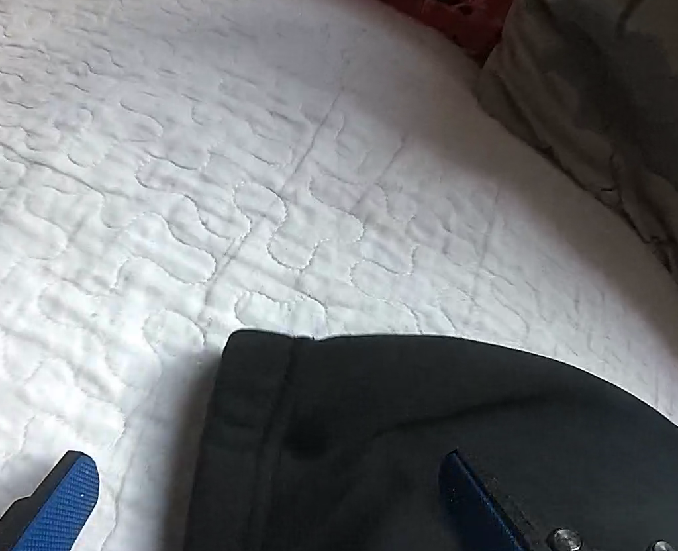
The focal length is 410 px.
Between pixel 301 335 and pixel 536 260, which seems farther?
pixel 536 260

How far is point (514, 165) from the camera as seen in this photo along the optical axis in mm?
225

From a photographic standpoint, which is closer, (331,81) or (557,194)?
(331,81)

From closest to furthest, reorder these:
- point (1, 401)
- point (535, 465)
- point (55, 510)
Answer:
point (55, 510) < point (1, 401) < point (535, 465)

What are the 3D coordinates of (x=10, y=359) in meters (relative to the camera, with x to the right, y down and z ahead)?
(-0.106, 0.024, 0.099)

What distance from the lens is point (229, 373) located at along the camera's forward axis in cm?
11.2

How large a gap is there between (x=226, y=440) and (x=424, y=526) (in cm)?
7.1

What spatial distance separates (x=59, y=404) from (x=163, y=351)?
0.039m

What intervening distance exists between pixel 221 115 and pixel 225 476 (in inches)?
5.58

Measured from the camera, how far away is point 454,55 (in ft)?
0.867

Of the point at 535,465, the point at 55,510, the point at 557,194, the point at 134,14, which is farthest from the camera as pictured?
the point at 557,194

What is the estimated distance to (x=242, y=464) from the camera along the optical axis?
10.2cm

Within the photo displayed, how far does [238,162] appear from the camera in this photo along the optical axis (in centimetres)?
15.6

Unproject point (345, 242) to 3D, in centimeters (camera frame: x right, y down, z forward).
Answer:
(0.3, -1.3, 15.9)

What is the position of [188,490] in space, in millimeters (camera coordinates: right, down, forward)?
(-45, 66, 106)

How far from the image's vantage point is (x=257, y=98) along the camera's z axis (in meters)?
0.173

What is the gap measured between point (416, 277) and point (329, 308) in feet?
0.137

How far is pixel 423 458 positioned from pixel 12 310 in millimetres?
149

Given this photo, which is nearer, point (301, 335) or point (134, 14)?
point (301, 335)

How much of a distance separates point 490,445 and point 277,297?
99 mm

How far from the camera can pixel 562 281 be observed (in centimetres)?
20.4

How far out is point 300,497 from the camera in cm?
10.8

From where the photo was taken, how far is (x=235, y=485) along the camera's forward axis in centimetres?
9.9
